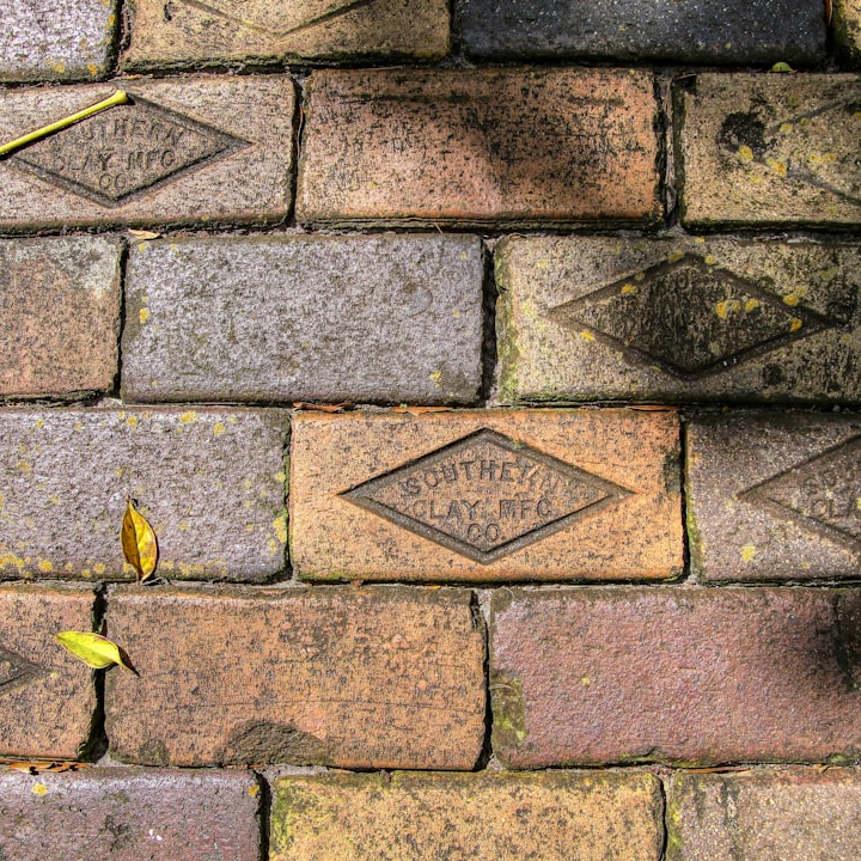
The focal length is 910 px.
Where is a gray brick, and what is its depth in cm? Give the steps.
Position in the image: (304, 321)
Edge pixels: (126, 325), (480, 318)
Size in pixels = √((480 - 126)² + (325 - 318)²) = 354 px
Physical size ≈ 20.0 cm
Distance = focal length × physical size / size in pixels = 910 × 20.0 / 354 = 51.4 cm
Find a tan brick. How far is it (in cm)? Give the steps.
Position in the image: (488, 494)
Edge pixels: (289, 494), (677, 494)
Size in pixels = 677 - 289 = 388 px
Physical size ≈ 21.5 cm
Distance = focal length × physical size / size in pixels = 910 × 21.5 / 388 = 50.4 cm
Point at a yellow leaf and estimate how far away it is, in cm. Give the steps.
Position in the image: (139, 542)
Edge pixels: (128, 500), (147, 579)
Size in pixels = √((147 - 128)² + (579 - 500)²) = 81 px
Physical size ≈ 4.5 cm
Distance = focal length × physical size / size in pixels = 910 × 4.5 / 81 = 50.6 cm
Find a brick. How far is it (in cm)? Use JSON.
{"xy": [685, 319], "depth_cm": 51.0}
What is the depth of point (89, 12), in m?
0.542
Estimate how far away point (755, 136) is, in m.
0.521
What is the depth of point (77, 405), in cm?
52.0
